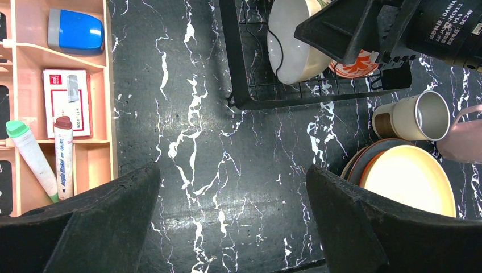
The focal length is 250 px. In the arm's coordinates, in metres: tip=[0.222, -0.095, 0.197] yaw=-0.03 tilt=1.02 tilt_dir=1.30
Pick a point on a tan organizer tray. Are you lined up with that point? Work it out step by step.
Tan organizer tray: pixel (25, 50)
Going straight down, the gripper lands at: (185, 165)
Offset right in the image ≈ -0.148 m
Offset up in the image ≈ 0.098 m
Image right, in the arm's axes = (cos(yaw), sin(yaw)) = (cos(-0.03), sin(-0.03)) = (1.000, -0.030)
Image up, in the arm's axes = (-sin(yaw), cos(yaw)) = (0.030, 1.000)
Move = offset right · image right + offset up · image up = -0.148 · (1.000, -0.030) + 0.098 · (0.030, 1.000) = (-0.145, 0.102) m
Goal = tip + move = (0.222, -0.095) + (-0.145, 0.102) = (0.077, 0.007) m
Length of the move = √((-0.145)² + 0.102²) = 0.177 m
Lined up (within 0.02 m)? 0.177 ≥ 0.02, so no
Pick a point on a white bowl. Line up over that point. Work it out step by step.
White bowl: pixel (305, 62)
Going straight down, the gripper lands at: (185, 165)
Offset right in the image ≈ 0.120 m
Offset up in the image ≈ 0.119 m
Image right, in the arm's axes = (cos(yaw), sin(yaw)) = (cos(-0.03), sin(-0.03)) = (1.000, -0.030)
Image up, in the arm's axes = (-sin(yaw), cos(yaw)) = (0.030, 1.000)
Move = offset right · image right + offset up · image up = 0.120 · (1.000, -0.030) + 0.119 · (0.030, 1.000) = (0.124, 0.115) m
Goal = tip + move = (0.222, -0.095) + (0.124, 0.115) = (0.346, 0.020) m
Length of the move = √(0.124² + 0.115²) = 0.169 m
Already lined up (within 0.02 m)? 0.169 ≥ 0.02, so no
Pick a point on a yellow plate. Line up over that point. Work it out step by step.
Yellow plate: pixel (406, 176)
Going straight down, the gripper lands at: (185, 165)
Offset right in the image ≈ 0.349 m
Offset up in the image ≈ -0.021 m
Image right, in the arm's axes = (cos(yaw), sin(yaw)) = (cos(-0.03), sin(-0.03)) = (1.000, -0.030)
Image up, in the arm's axes = (-sin(yaw), cos(yaw)) = (0.030, 1.000)
Move = offset right · image right + offset up · image up = 0.349 · (1.000, -0.030) + (-0.021) · (0.030, 1.000) = (0.348, -0.031) m
Goal = tip + move = (0.222, -0.095) + (0.348, -0.031) = (0.570, -0.126) m
Length of the move = √(0.348² + (-0.031)²) = 0.349 m
Already lined up (within 0.02 m)? 0.349 ≥ 0.02, so no
